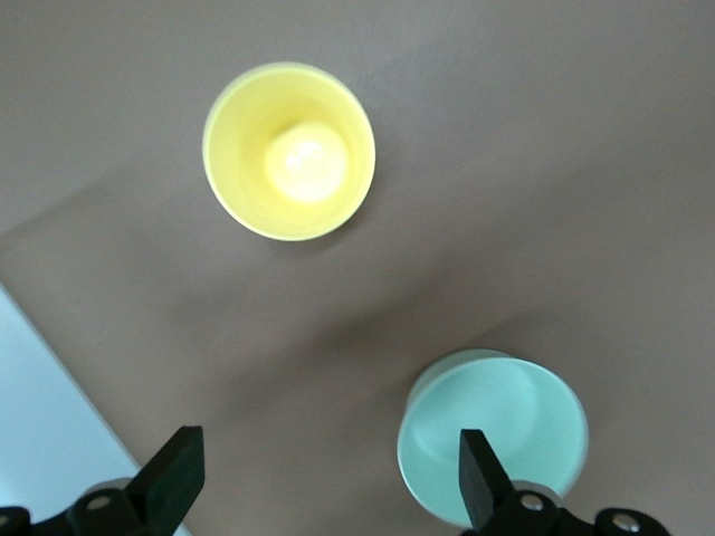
Work out how the tool tip must move in its own frame to touch the cup at (287, 151).

left 3.4 centimeters, up 12.6 centimeters, forward 10.7 centimeters

